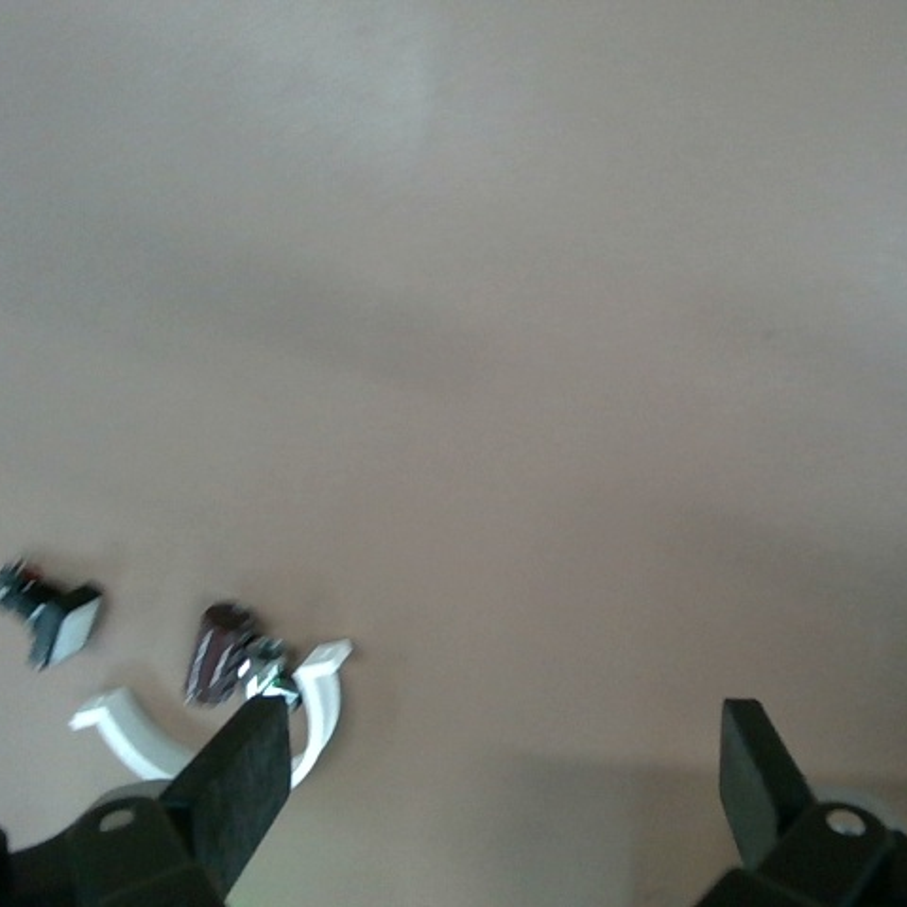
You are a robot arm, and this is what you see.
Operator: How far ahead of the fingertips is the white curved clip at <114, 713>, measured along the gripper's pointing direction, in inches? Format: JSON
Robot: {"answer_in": 11.9}
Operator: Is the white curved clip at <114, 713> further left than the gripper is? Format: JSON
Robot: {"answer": true}
